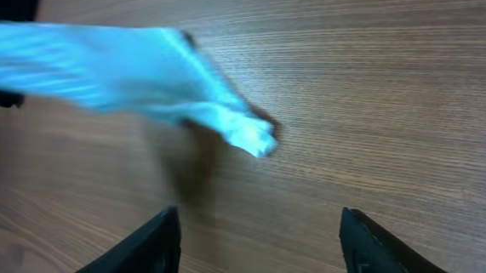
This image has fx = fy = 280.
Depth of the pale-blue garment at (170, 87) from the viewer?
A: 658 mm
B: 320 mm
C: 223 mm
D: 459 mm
B: 320 mm
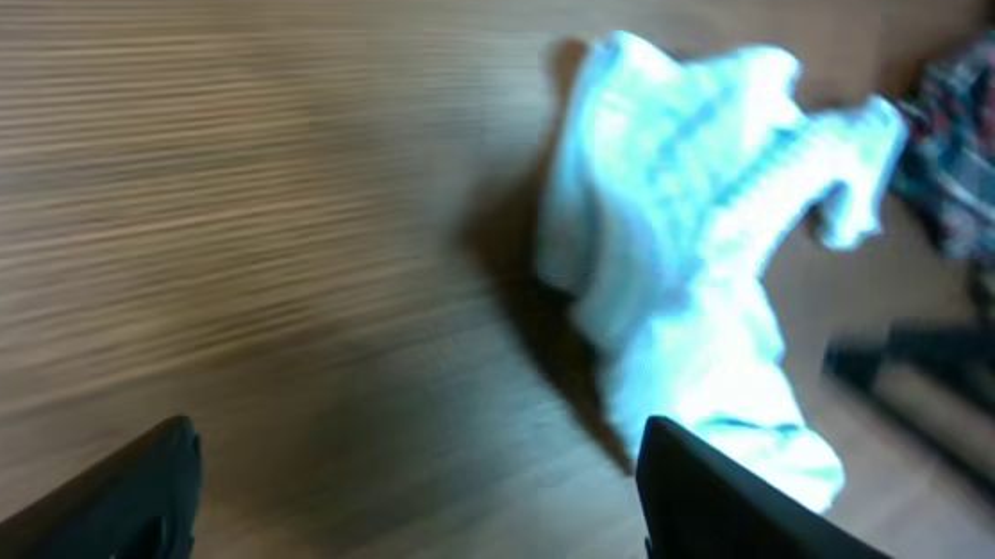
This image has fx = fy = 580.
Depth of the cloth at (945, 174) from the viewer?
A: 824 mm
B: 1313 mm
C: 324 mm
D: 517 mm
C: 324 mm
